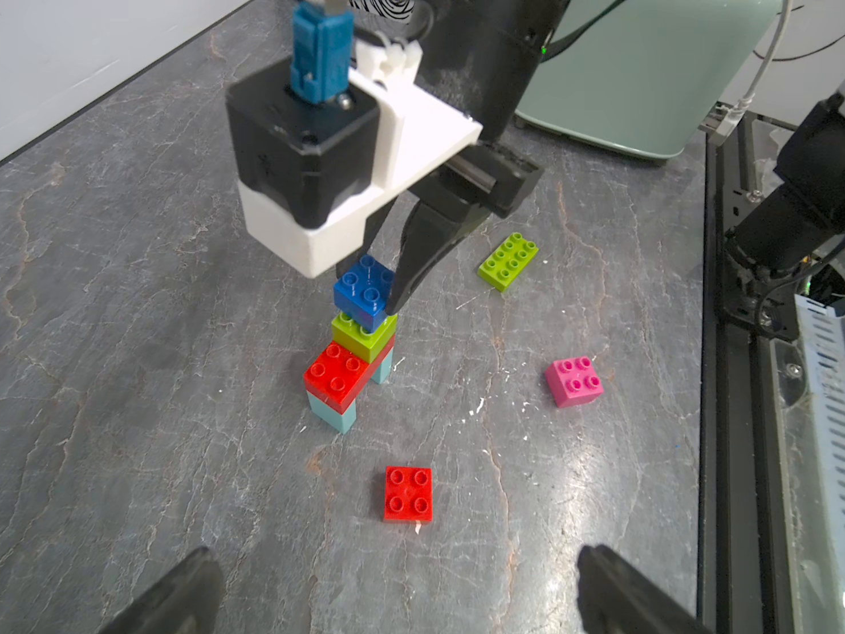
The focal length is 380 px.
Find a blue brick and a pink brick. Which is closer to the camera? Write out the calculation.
Blue brick: pixel (362, 291), depth ≈ 22.7 cm
Pink brick: pixel (575, 383), depth ≈ 30.4 cm
Comparison: 22.7 < 30.4
Closer to the camera: blue brick
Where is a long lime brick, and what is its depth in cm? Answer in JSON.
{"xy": [518, 250], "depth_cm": 37.7}
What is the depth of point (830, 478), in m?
0.300
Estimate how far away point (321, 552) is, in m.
0.251
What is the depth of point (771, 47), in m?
0.412
